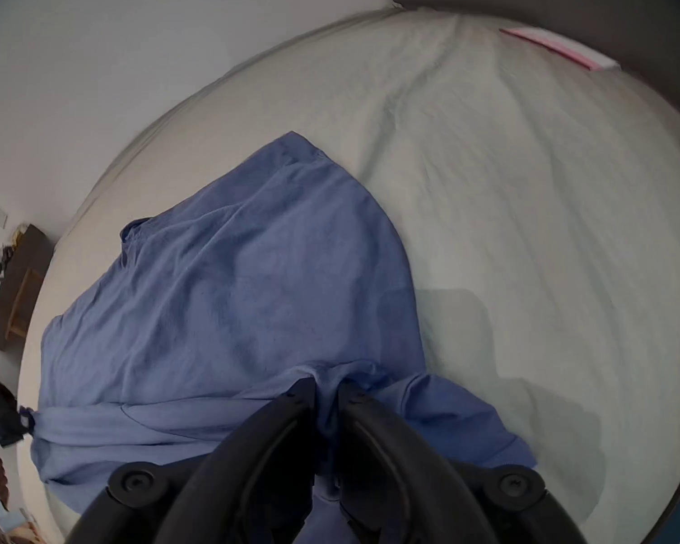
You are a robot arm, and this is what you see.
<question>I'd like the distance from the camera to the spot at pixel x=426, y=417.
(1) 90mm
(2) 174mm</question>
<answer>(1)</answer>
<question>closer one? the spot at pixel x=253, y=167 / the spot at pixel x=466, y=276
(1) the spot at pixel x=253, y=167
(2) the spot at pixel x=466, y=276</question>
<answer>(2)</answer>
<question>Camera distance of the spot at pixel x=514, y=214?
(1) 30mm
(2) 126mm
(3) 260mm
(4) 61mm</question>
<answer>(2)</answer>
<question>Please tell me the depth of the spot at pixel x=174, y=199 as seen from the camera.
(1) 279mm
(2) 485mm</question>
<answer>(1)</answer>
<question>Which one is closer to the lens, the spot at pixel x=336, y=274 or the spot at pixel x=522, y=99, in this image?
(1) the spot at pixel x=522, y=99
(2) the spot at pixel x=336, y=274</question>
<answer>(2)</answer>
